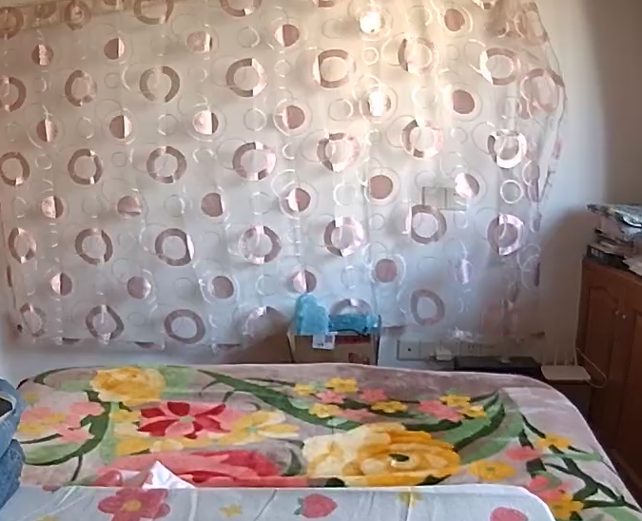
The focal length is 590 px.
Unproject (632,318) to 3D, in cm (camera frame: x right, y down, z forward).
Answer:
(99.7, 12.7, 173.5)

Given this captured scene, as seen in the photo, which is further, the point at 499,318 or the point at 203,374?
the point at 499,318

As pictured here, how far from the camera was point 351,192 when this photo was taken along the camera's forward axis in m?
2.11

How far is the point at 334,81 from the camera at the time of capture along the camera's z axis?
205.3 centimetres

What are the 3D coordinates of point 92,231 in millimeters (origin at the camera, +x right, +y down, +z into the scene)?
(-834, -136, 2128)

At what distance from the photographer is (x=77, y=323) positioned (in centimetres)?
218.2

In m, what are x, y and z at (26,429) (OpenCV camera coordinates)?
(-0.630, 0.337, 1.136)

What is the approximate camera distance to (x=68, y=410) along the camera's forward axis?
4.119ft

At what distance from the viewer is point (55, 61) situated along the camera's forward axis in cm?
202.4

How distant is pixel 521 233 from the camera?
2076 mm

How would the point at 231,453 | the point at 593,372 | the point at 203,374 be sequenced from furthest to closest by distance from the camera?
the point at 593,372 → the point at 203,374 → the point at 231,453

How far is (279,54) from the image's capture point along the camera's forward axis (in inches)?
80.42

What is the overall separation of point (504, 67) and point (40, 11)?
1690 mm

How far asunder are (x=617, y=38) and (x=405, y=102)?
88.8 cm

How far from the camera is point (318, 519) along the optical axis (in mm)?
452

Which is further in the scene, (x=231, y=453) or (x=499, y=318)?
(x=499, y=318)

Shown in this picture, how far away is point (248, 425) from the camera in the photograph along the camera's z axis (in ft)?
3.97

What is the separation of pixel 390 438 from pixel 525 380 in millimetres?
539

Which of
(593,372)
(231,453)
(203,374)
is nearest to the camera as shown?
(231,453)

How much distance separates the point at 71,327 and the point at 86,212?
1.504 ft

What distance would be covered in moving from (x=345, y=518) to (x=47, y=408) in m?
1.05

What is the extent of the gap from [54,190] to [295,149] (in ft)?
2.94

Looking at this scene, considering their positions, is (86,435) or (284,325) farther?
(284,325)
